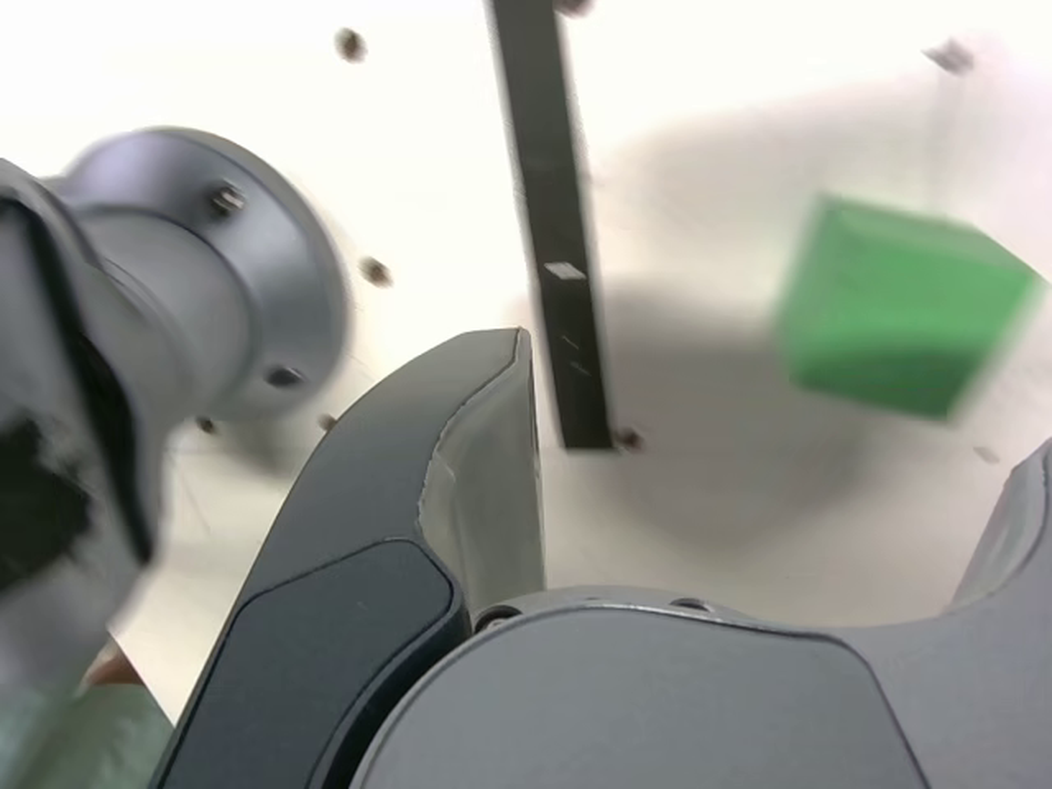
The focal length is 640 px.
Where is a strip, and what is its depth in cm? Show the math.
Location: (551, 214)
Edges: (529, 227), (583, 219)
Apparent size = √((583 − 529)² + (227 − 219)²) = 55 px
Real size ≈ 1.6 cm
Distance = focal length × real size / apparent size = 640 × 1.6 / 55 = 18.6 cm
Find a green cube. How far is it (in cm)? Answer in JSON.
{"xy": [895, 306], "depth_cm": 14.5}
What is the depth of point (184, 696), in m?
0.389
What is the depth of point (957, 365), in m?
0.148
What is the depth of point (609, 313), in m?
0.203
